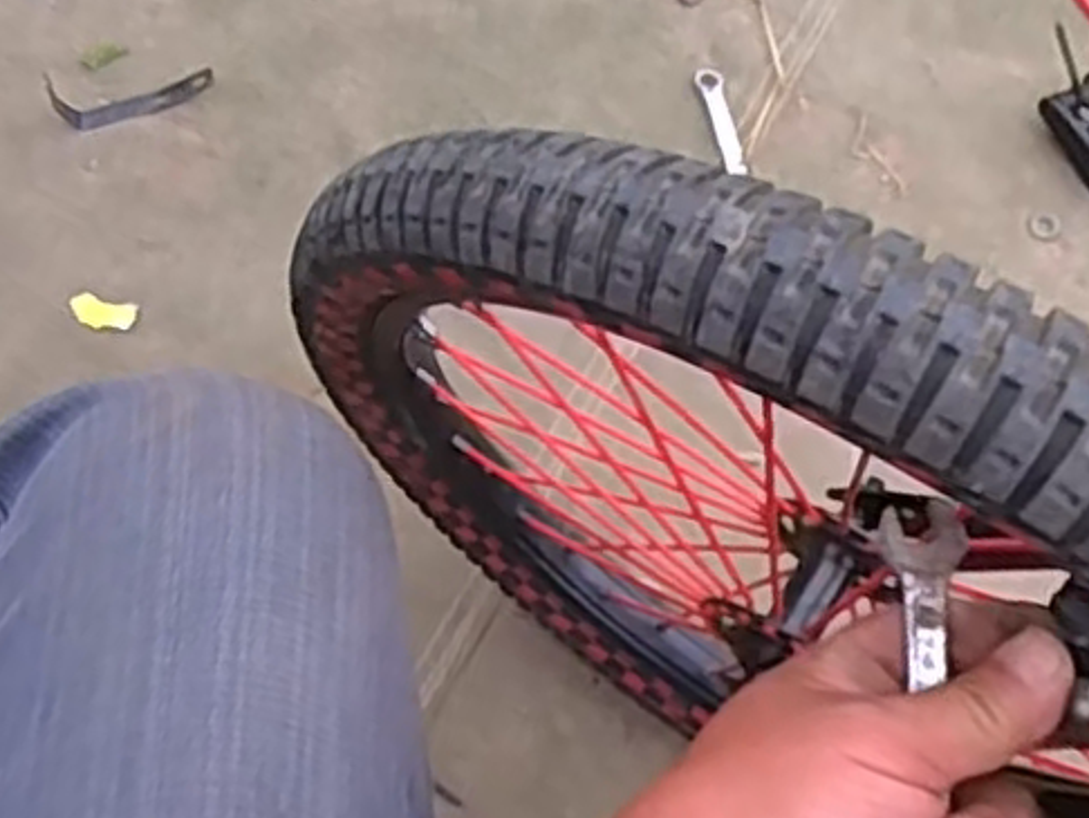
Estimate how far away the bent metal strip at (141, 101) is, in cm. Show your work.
Edges: (45, 94), (213, 83)
True size ≈ 12.0 cm
Size in the image = sqrt((213 - 45)^2 + (94 - 83)^2) = 168 px
Focal length ≈ 1310 px
Distance from the camera = focal length * true size / size in the image = 1310 * 12.0 / 168 = 93.6 cm
